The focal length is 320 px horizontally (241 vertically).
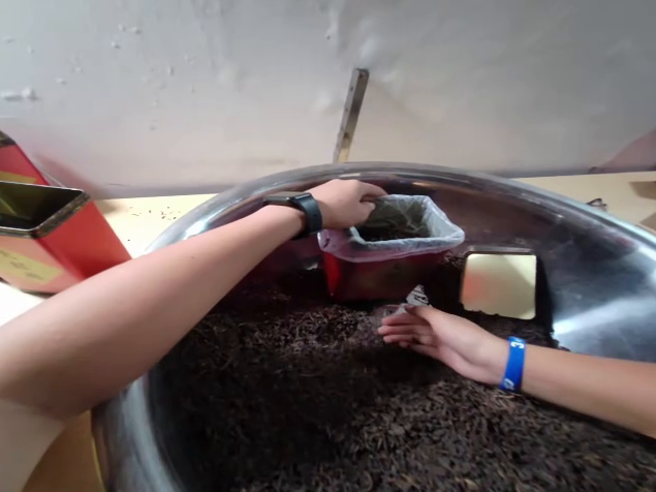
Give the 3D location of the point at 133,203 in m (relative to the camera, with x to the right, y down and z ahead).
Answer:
(-0.376, -0.109, 0.602)

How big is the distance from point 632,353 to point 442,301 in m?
0.21

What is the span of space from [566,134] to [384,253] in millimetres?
782

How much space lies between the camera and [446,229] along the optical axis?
383 mm

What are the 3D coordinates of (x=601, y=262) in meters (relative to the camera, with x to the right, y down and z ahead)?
(0.343, 0.027, 0.428)

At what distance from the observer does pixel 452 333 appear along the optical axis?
0.34 metres

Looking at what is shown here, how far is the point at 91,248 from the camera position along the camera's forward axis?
1.297 feet

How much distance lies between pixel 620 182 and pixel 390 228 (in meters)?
0.92

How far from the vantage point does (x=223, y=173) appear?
656 mm

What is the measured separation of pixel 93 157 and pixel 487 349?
2.358 ft

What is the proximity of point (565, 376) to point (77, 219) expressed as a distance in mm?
524

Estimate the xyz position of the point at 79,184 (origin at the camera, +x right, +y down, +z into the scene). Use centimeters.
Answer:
(-48.1, -15.7, 59.5)

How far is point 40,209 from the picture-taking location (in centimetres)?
43.0

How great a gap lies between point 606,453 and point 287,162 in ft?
2.23

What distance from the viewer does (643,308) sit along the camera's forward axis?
391 millimetres

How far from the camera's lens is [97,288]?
189 millimetres

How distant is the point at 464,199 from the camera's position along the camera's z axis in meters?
0.53

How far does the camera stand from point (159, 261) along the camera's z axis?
0.705 feet
